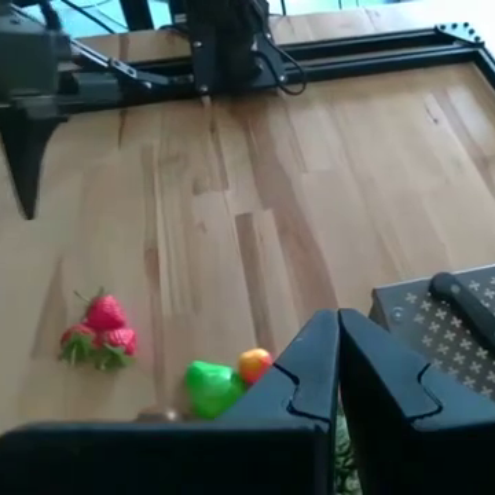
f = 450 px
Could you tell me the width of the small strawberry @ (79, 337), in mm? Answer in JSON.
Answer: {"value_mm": 30}
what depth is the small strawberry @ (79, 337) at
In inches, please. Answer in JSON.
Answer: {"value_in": 15.8}
